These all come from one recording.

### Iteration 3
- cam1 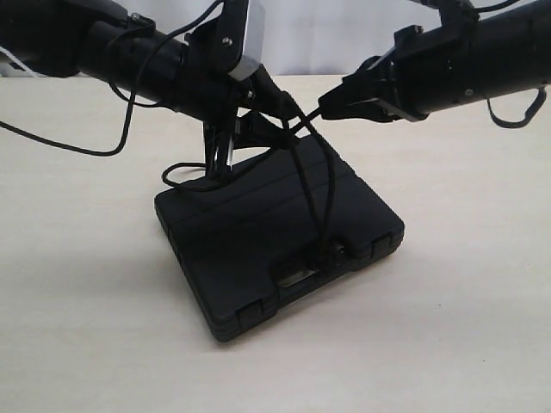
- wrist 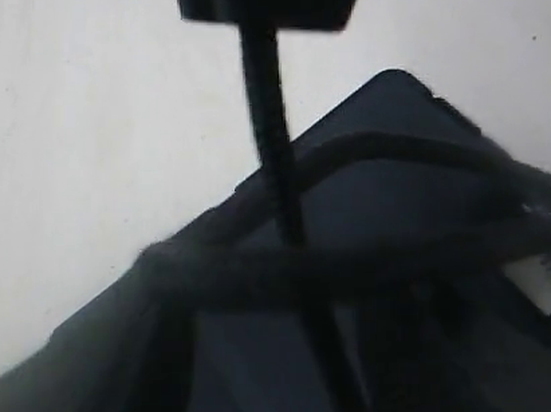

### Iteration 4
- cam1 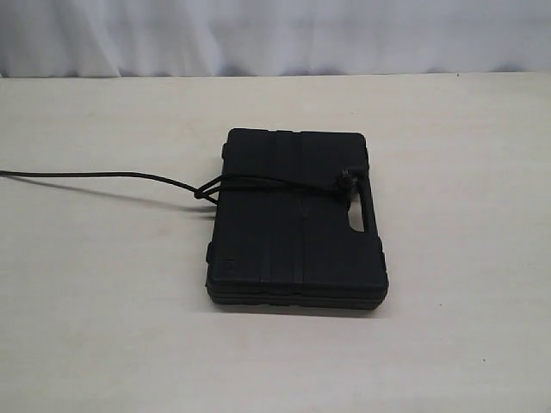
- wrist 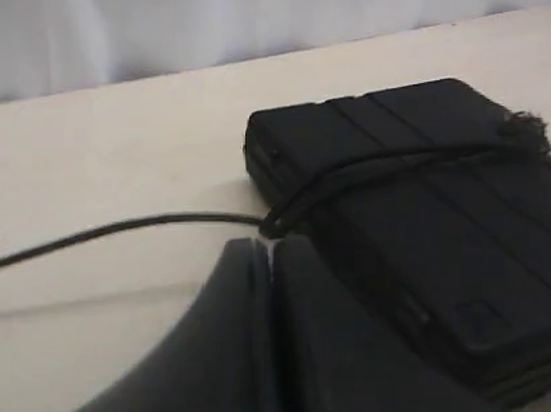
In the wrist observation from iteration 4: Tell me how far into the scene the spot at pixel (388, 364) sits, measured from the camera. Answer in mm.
Roughly 80 mm.
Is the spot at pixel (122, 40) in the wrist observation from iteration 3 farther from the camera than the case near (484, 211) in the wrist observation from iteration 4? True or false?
True.
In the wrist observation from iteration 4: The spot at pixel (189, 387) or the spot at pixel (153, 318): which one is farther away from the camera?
The spot at pixel (153, 318).
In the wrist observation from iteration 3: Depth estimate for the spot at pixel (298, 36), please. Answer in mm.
Roughly 427 mm.
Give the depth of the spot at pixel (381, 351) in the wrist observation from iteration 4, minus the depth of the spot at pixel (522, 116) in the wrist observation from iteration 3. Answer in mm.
-263 mm.
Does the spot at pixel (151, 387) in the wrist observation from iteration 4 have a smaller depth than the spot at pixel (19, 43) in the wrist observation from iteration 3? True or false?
True.
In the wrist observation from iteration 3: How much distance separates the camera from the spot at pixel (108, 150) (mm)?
Roughly 442 mm.
